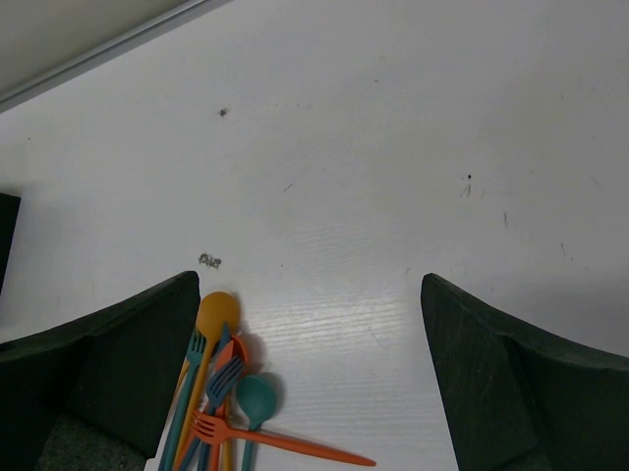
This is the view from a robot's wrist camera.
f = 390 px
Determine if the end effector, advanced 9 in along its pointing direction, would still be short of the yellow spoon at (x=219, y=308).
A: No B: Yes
A

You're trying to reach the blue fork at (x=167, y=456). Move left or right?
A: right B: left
B

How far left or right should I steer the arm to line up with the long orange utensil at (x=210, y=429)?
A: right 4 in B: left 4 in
B

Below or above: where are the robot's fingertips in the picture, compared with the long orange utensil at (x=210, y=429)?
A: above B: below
A

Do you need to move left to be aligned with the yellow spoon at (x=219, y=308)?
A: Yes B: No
A

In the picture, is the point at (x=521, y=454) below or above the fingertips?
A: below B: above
A

